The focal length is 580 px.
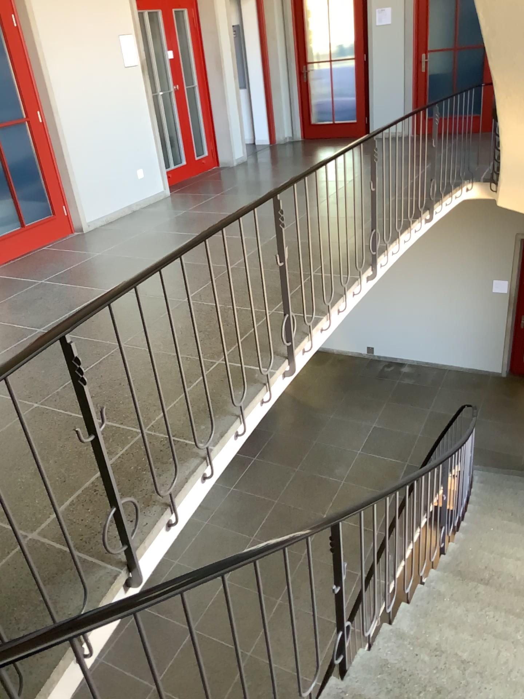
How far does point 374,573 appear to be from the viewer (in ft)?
9.10

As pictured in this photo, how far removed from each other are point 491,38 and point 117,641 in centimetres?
294

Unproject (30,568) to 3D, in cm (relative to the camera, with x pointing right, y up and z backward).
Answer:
(-78, -76, -195)

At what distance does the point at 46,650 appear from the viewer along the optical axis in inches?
65.9

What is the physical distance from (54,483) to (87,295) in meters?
2.24

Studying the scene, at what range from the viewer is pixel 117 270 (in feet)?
15.5

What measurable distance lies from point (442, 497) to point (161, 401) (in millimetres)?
2265

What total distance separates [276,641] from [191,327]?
114 cm

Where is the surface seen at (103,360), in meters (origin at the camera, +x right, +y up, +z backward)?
(-0.86, -0.10, -3.15)

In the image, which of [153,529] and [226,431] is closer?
[153,529]

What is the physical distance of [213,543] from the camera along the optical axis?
8.57 ft

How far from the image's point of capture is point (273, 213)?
9.04ft

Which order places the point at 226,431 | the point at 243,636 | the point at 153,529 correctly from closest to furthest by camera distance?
the point at 243,636
the point at 153,529
the point at 226,431

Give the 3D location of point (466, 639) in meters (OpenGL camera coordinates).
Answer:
(1.07, -1.54, -3.00)

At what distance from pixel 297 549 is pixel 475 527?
11.2 feet

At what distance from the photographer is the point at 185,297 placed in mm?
2268

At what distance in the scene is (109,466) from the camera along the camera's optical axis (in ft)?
7.78

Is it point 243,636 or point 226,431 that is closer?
point 243,636

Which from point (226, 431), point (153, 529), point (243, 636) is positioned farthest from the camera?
point (226, 431)

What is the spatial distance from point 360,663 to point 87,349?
6.90 feet

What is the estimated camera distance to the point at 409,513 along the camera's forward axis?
320 centimetres

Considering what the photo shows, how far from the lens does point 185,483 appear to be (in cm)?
239
